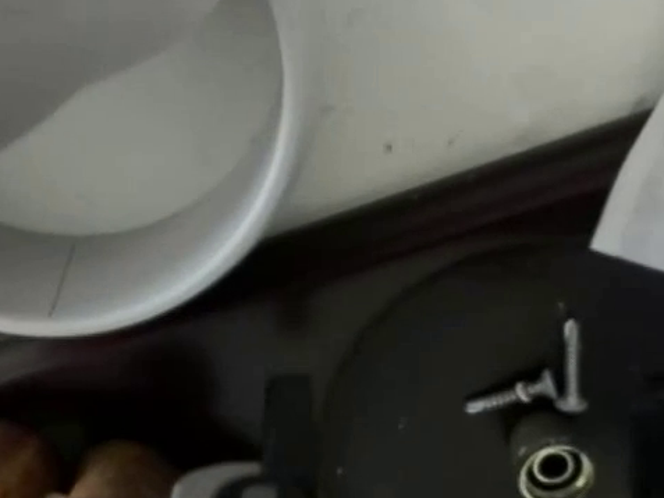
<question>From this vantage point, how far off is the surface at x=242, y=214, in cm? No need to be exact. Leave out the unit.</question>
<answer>17</answer>
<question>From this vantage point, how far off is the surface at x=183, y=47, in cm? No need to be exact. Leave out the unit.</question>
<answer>18</answer>
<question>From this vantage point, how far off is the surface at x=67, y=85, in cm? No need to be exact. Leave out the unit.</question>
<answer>11</answer>
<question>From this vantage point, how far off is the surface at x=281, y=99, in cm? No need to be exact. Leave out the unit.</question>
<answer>16</answer>
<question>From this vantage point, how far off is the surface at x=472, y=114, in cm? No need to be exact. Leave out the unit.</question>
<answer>19</answer>
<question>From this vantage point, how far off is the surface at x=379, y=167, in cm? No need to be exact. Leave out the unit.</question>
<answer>19</answer>
